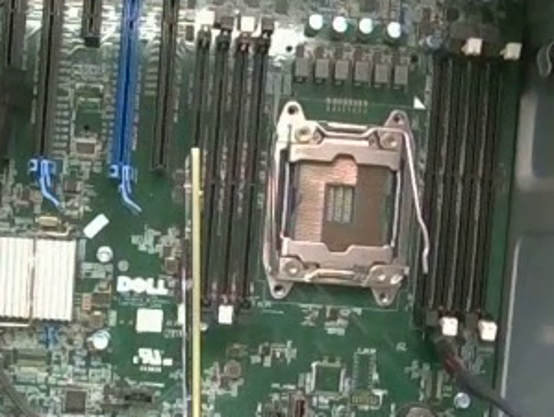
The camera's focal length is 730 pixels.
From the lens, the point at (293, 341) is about 39.3 cm away.
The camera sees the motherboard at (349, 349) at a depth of 39.8 cm.
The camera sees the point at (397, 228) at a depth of 40.0 cm.
